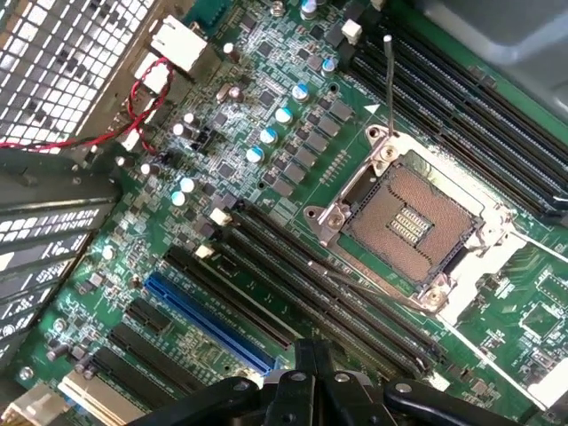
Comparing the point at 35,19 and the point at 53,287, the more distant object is the point at 53,287.
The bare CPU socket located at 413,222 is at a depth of 8 inches.
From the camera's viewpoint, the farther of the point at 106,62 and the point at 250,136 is the point at 250,136.
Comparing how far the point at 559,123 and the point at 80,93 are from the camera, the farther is the point at 559,123.
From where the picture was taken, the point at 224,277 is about 7 inches away.
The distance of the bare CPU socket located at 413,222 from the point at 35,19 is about 7 inches.
